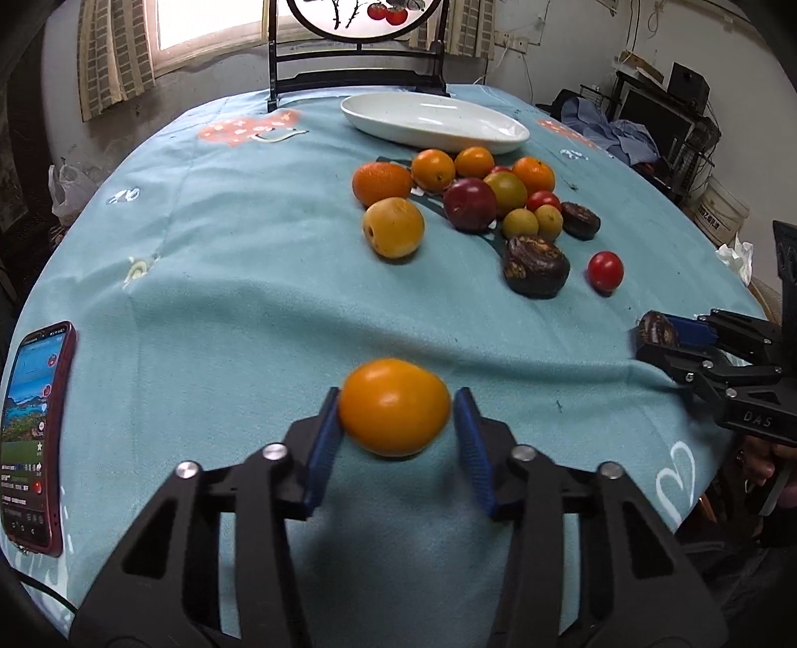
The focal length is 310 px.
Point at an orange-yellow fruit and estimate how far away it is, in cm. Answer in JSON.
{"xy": [394, 406], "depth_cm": 9.5}
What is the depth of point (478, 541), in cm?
8.6
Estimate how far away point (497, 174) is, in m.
0.22
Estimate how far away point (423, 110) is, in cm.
41.5
